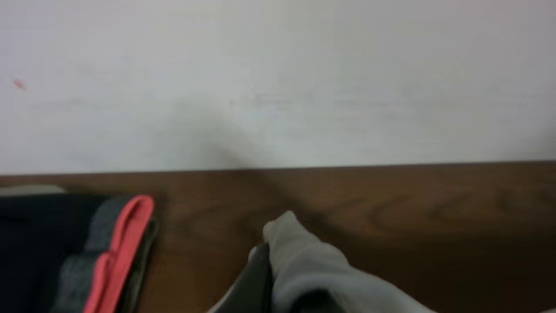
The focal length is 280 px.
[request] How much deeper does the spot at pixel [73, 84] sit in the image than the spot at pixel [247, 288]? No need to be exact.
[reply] 266mm behind.
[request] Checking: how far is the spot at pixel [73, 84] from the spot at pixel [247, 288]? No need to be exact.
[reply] I get 376mm.
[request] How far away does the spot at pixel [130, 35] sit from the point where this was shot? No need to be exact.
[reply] Close to 295mm.
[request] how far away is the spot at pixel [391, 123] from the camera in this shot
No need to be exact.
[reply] The spot at pixel [391, 123] sits about 432mm away.
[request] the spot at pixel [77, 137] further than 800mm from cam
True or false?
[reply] false
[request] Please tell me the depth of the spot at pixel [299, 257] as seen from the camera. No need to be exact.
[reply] It's about 82mm away.
